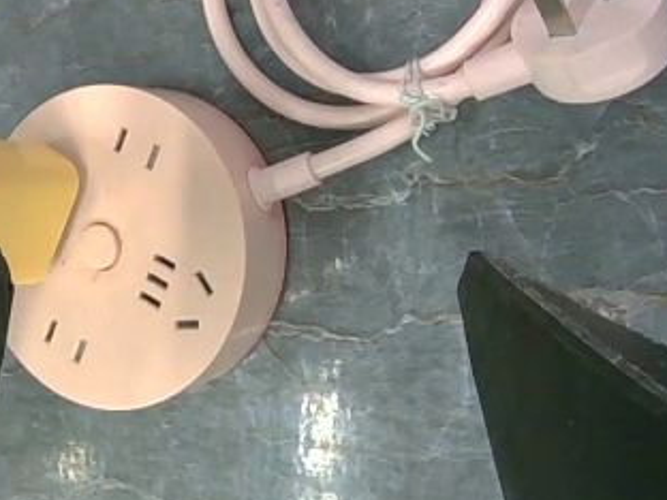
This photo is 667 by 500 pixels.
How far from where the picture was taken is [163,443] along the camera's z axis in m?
0.28

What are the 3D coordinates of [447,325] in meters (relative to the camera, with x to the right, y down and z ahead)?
(0.032, 0.021, 0.247)

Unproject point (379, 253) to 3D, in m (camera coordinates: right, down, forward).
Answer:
(0.013, 0.001, 0.252)

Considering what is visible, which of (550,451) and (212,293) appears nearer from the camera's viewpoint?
(550,451)

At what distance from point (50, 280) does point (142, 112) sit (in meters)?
0.06

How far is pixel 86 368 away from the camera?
25.5 cm

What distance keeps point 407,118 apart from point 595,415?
143 mm

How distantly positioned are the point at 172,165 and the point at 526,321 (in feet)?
0.47

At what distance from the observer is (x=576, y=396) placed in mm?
104

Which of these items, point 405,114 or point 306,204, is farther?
point 306,204

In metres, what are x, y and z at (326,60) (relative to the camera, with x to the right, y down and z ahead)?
(-0.002, -0.055, 0.239)

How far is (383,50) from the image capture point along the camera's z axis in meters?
0.24

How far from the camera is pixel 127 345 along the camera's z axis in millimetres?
250

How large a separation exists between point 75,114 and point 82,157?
13 millimetres

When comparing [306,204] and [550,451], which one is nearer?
[550,451]

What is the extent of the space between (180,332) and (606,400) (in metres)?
0.17

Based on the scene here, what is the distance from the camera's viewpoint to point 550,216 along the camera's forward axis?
0.767 feet

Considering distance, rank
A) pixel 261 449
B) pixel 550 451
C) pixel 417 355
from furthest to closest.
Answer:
pixel 261 449, pixel 417 355, pixel 550 451

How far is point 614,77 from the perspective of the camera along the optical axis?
7.87 inches

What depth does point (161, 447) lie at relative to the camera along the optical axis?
0.28m

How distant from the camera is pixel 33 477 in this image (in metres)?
0.31

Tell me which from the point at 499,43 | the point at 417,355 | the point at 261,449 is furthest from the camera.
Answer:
the point at 261,449

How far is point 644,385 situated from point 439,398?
16.0cm
